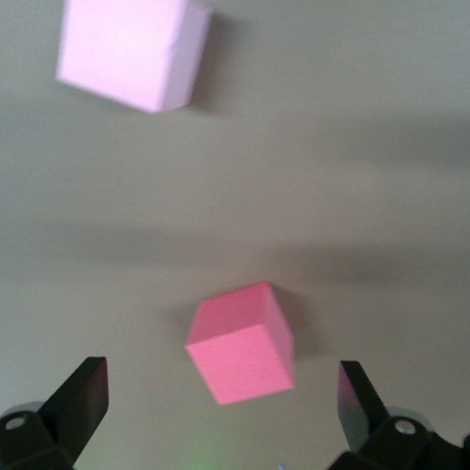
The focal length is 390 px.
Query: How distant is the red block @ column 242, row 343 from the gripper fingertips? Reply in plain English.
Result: The distance from the fingertips to the red block @ column 242, row 343 is 0.113 m.
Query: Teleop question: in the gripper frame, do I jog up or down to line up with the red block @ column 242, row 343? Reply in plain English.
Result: In the end effector's frame, the vertical direction toward the red block @ column 242, row 343 is down.
